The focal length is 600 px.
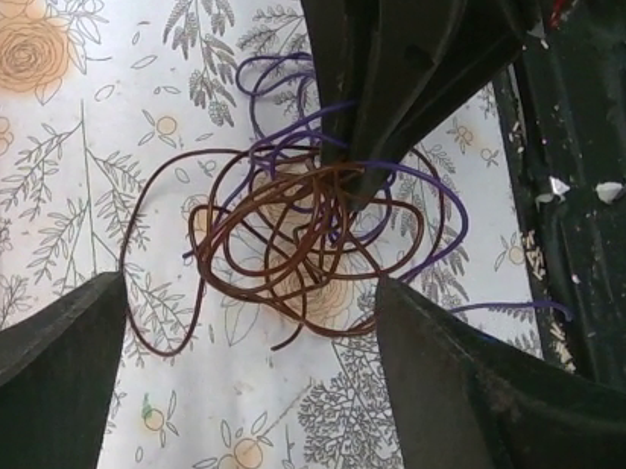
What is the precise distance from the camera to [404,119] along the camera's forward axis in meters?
0.194

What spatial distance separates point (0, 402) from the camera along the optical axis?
7.4 centimetres

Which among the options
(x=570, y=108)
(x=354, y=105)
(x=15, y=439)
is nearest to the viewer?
(x=15, y=439)

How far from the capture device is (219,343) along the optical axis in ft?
0.845

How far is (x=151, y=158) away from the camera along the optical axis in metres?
0.270

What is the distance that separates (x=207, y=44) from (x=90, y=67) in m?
0.058

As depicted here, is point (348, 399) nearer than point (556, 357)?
Yes

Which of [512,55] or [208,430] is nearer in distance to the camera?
[512,55]

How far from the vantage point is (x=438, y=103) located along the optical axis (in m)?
0.204

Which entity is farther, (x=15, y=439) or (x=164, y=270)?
(x=164, y=270)

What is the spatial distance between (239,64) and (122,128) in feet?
0.215

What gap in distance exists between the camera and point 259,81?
28.9cm

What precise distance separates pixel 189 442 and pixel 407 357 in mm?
156

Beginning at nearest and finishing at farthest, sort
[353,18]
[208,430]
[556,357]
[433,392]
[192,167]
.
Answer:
[433,392] < [353,18] < [208,430] < [192,167] < [556,357]

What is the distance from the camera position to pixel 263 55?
0.962 feet

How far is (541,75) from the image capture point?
328 millimetres

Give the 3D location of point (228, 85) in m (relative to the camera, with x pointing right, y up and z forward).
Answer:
(-0.041, 0.072, 0.286)

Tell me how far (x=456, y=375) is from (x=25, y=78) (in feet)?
0.827

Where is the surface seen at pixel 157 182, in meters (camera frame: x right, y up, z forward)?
(-0.071, 0.024, 0.268)

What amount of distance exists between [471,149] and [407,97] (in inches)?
5.88

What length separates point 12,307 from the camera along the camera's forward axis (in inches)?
9.56

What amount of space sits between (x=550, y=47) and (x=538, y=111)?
0.128 feet

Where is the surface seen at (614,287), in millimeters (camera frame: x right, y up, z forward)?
(148, -26, 307)
